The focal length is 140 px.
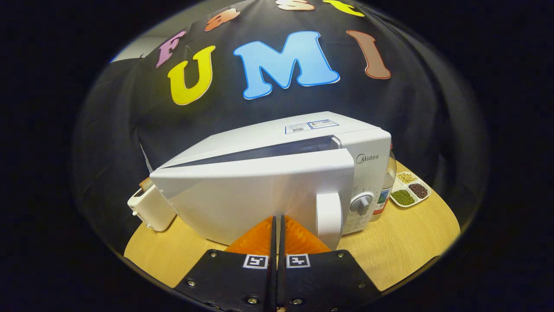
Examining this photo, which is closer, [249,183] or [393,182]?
[249,183]

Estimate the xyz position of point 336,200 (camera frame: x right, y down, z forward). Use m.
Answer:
(0.050, 0.040, 0.115)

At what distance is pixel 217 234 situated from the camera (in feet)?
0.736

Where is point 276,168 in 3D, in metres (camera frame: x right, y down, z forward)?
(-0.004, 0.006, 0.117)

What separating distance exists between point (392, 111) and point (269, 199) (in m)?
0.598

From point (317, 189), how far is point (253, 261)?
8.5 cm

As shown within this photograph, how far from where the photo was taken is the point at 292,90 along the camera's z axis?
17.24 inches

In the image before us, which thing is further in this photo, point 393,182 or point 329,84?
point 329,84

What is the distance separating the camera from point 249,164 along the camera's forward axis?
130mm

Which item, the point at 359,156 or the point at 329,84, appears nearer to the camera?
the point at 359,156

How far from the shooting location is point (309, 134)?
17.1 cm

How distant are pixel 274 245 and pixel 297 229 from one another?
0.100ft

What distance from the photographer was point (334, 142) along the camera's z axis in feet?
0.477

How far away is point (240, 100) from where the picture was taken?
484mm

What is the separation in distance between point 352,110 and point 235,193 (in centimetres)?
49.6

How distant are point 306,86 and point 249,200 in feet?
1.514

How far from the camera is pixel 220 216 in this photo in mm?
173

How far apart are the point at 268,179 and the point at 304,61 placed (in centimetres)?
49.8

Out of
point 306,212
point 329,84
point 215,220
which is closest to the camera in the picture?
point 306,212

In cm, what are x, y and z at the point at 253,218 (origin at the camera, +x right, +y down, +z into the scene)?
(-3.3, 7.8, 15.7)

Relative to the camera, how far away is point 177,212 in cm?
21.0

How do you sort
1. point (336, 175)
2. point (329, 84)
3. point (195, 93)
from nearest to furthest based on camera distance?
point (336, 175) → point (329, 84) → point (195, 93)

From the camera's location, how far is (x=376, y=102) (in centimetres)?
40.4
